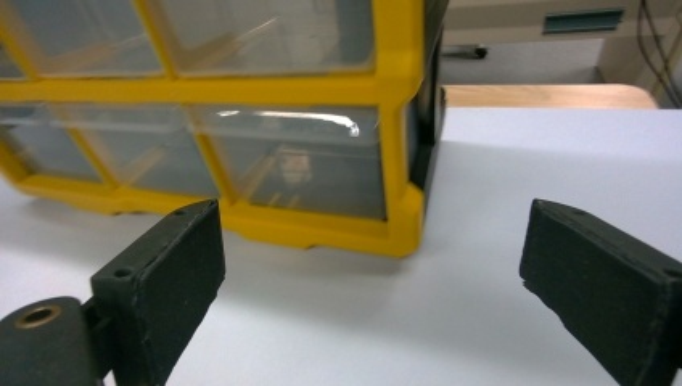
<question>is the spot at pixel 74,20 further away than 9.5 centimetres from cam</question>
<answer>yes</answer>
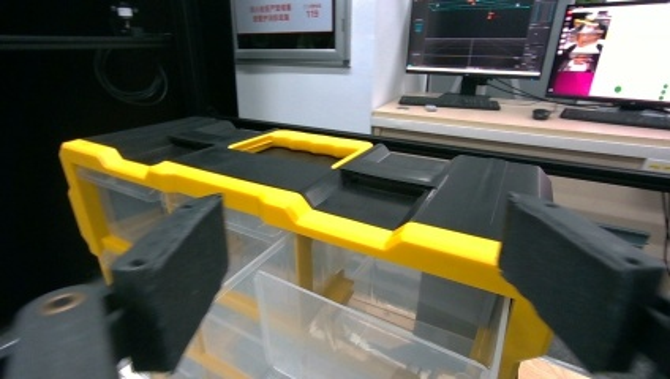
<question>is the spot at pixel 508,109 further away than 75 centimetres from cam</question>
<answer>yes</answer>
